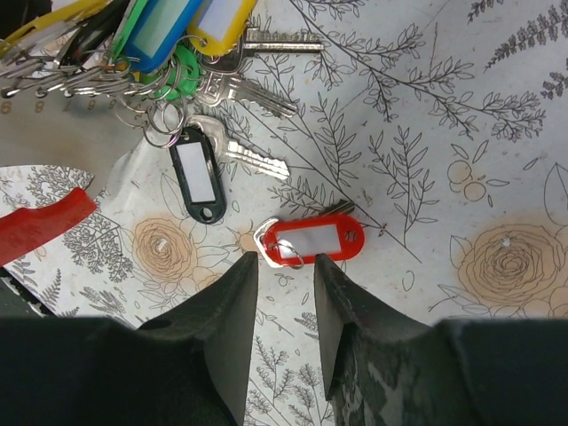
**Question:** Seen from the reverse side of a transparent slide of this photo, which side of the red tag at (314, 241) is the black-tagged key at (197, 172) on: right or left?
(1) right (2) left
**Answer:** 1

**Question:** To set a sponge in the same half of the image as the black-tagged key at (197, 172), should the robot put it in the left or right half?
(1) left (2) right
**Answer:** 1

